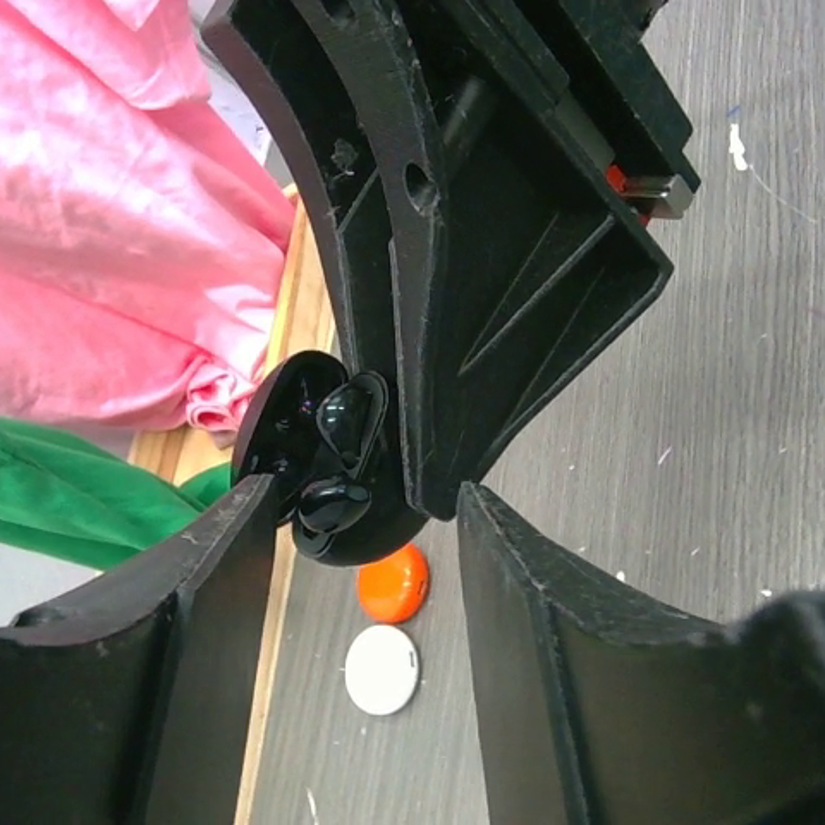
Need the left-right offset of the orange cap near (394, 585) wrt the fingertips. Answer in mm. Tell me briefly. Should be 14 mm to the right.
Give the distance from the end effector fingertips to the white cap near (382, 660). Answer in mm. Tell me briefly. Looks like 270 mm.
How much reach is still needed along the approach axis to get level with the orange cap near (394, 585) in mm? Tell me briefly. About 92 mm.
